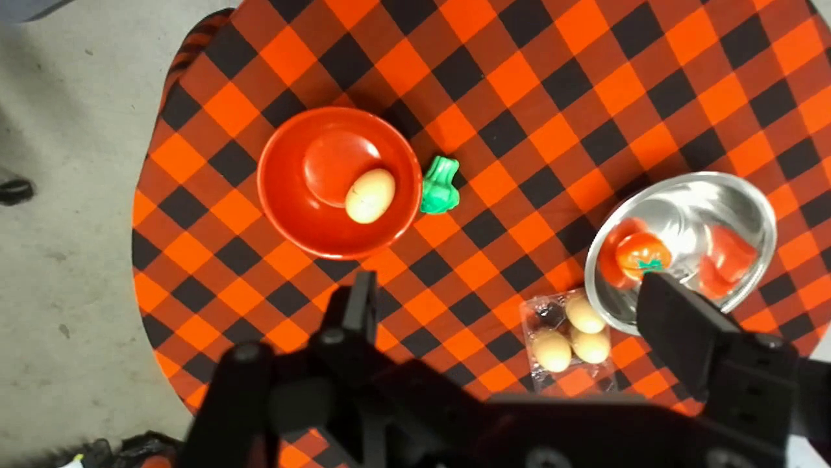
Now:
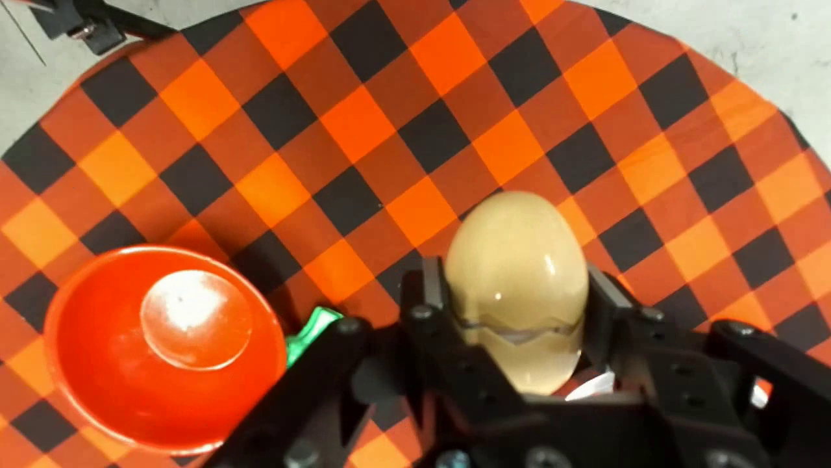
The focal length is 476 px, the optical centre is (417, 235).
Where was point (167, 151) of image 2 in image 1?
[324, 40]
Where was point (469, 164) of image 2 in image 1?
[551, 39]
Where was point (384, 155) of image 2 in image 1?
[486, 35]
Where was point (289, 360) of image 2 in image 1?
[423, 192]
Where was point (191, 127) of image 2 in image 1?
[343, 19]
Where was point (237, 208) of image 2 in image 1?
[377, 82]
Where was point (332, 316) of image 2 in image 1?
[450, 162]
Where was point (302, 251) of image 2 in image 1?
[424, 115]
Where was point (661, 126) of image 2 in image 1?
[702, 0]
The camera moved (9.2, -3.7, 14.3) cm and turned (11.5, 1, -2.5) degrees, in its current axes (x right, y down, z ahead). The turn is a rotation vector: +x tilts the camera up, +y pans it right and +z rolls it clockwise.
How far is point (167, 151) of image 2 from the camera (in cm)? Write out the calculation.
Match in image 1: (324, 40)
Lens distortion: small
Corrected for the turn = (324, 40) rotated by (-11.5, -1, 2.5) degrees = (327, 140)
Parallax in x = 327 - 167 = 160 px
Pixels from centre = 327 - 417 = -90 px
Depth = (focal length × move right - pixels from centre × move ahead) / parallax = (476 × 9.2 - (-90) × 14.3) / 160 = (4379.2 - (-1287)) / 160 = 5666.2 / 160 = 35.4 cm
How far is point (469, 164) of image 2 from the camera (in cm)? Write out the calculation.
Match in image 1: (551, 39)
Lens distortion: small
Corrected for the turn = (551, 39) rotated by (-11.5, -1, 2.5) degrees = (541, 149)
Parallax in x = 541 - 469 = 72 px
Pixels from centre = 541 - 417 = 124 px
Depth = (focal length × move right - pixels from centre × move ahead) / parallax = (476 × 9.2 - 124 × 14.3) / 72 = (4379.2 - 1773.2) / 72 = 2606 / 72 = 36.2 cm
